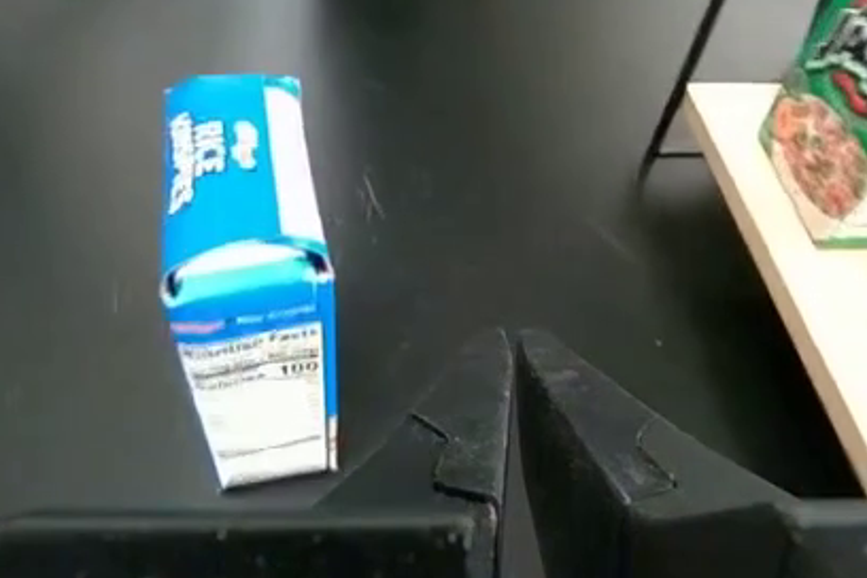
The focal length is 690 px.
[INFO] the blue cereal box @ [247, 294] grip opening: 0.038 meters
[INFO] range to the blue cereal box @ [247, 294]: 0.159 meters
